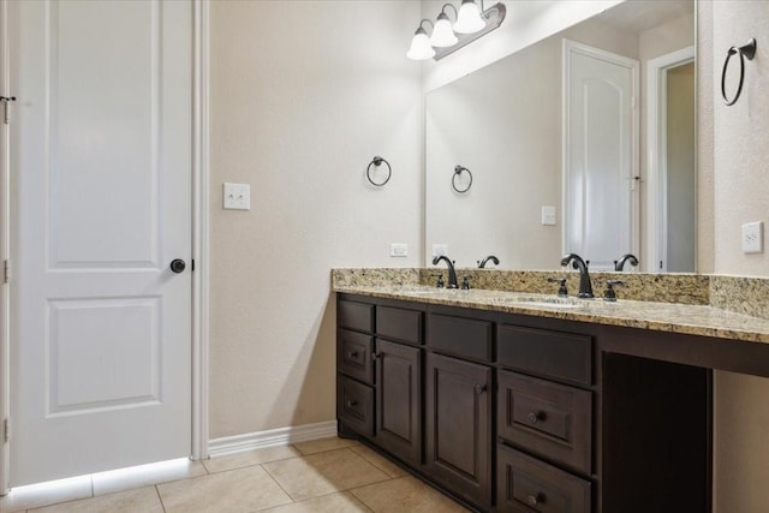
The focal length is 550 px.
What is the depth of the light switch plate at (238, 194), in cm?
257.4
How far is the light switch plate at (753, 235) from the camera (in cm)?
153.4
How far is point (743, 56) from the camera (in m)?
1.557
